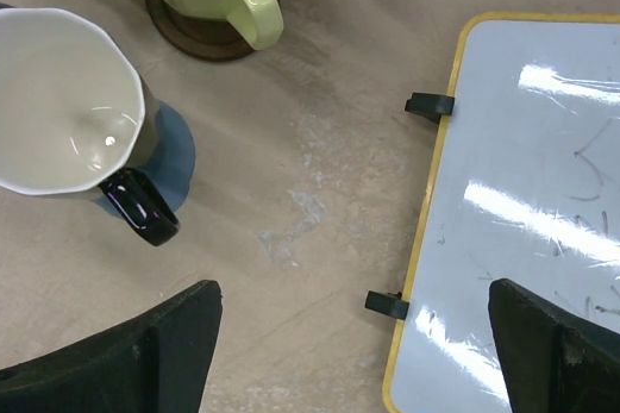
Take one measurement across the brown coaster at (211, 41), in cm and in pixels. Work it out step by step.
True span ≈ 7.1 cm
Opposite edges: (147, 7), (243, 56)
Span in the image = √((243 - 147)² + (56 - 7)²) = 108 px
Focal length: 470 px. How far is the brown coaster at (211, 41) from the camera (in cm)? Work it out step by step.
Depth = focal length · true span / span in the image = 470 · 7.1 / 108 = 30.9 cm
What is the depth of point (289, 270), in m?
0.344
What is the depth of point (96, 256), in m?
0.316
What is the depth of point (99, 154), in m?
0.314
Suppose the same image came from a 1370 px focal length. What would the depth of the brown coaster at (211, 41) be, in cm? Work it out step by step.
Depth = focal length · true span / span in the image = 1370 · 7.1 / 108 = 90.1 cm
